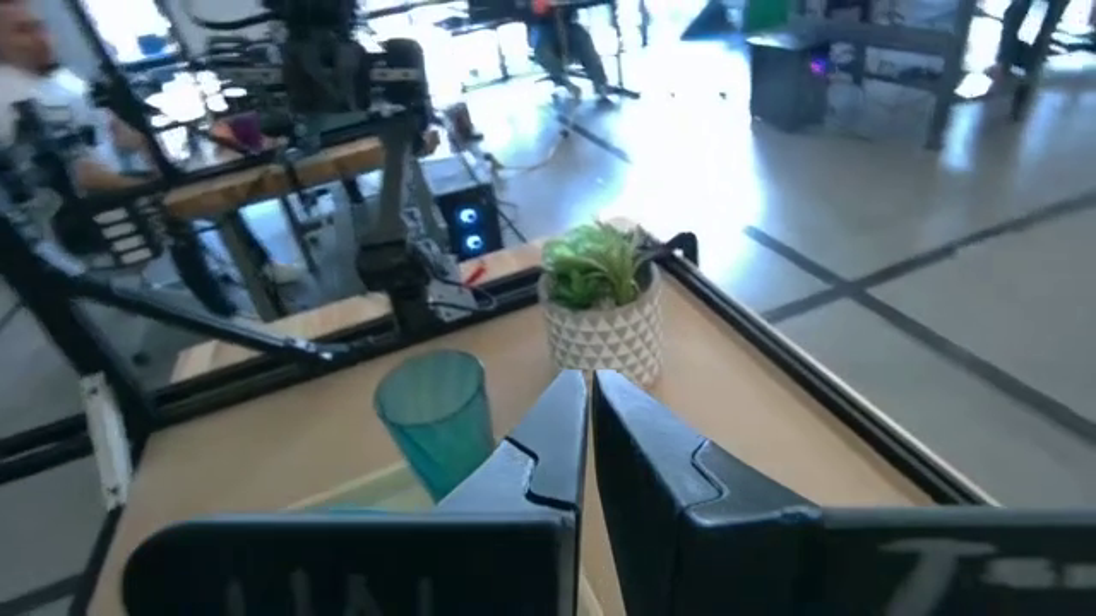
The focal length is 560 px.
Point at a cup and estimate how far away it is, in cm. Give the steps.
Pixel: (432, 392)
Opposite edges: (397, 445), (485, 392)
Size in the image = sqrt((485 - 397)**2 + (445 - 392)**2) = 103 px
Real size ~ 8.0 cm
Depth = focal length * real size / size in the image = 560 * 8.0 / 103 = 43.5 cm
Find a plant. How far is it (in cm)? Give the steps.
Pixel: (595, 259)
Opposite edges: (545, 269), (646, 263)
Size in the image = sqrt((646 - 545)**2 + (269 - 263)**2) = 101 px
Real size ~ 10.9 cm
Depth = focal length * real size / size in the image = 560 * 10.9 / 101 = 60.4 cm
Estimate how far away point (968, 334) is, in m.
1.988
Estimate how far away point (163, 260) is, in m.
2.009
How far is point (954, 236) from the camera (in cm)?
250.4
